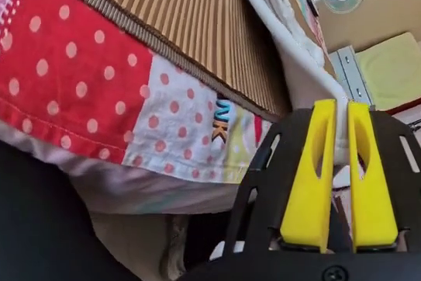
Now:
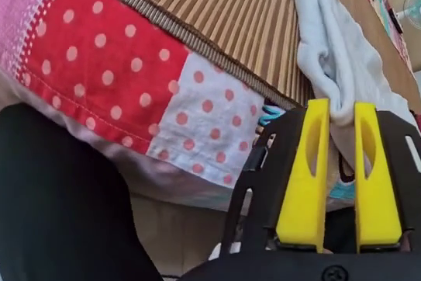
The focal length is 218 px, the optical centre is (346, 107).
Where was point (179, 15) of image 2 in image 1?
[141, 16]
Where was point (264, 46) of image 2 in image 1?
[211, 41]
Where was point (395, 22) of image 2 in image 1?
[311, 6]
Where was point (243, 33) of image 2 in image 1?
[194, 30]
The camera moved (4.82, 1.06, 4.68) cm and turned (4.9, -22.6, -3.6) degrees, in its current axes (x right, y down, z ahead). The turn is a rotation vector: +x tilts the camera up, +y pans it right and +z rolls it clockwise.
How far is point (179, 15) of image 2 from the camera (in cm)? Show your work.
In image 1: (141, 16)
Lens distortion: too large to triangulate
Depth ≈ 17.7 cm
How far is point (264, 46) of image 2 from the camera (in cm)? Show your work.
In image 1: (211, 41)
Lens distortion: too large to triangulate
Depth ≈ 29.6 cm
